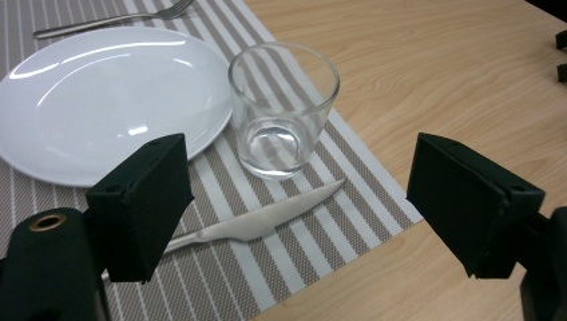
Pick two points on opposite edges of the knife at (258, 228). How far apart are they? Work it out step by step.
Real size ≈ 2.2 cm
Edge pixels: (252, 210), (262, 238)
Apparent size = √((262 − 252)² + (238 − 210)²) = 30 px
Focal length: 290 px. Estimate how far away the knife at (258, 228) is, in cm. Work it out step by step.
Distance = focal length × real size ÷ apparent size = 290 × 2.2 ÷ 30 = 21.3 cm
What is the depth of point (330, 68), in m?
0.206
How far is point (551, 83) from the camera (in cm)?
37.7
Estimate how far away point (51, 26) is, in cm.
33.0
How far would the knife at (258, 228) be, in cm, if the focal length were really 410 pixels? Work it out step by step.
Distance = focal length × real size ÷ apparent size = 410 × 2.2 ÷ 30 = 30.1 cm
